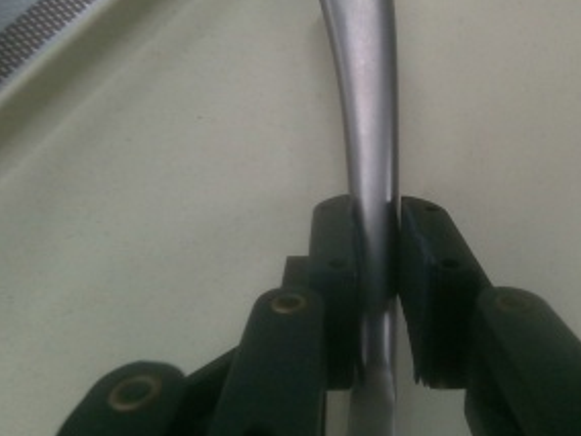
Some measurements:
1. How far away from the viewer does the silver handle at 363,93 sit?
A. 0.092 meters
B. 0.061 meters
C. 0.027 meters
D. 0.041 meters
A. 0.092 meters
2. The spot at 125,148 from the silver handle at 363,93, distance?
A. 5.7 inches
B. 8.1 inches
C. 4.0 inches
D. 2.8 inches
D. 2.8 inches
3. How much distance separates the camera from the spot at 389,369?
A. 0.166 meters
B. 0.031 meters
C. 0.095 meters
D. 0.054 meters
C. 0.095 meters
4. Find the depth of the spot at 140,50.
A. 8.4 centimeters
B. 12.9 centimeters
B. 12.9 centimeters
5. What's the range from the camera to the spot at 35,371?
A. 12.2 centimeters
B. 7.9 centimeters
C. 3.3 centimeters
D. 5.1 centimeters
A. 12.2 centimeters
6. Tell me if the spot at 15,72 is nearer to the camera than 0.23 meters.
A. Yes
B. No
A. Yes
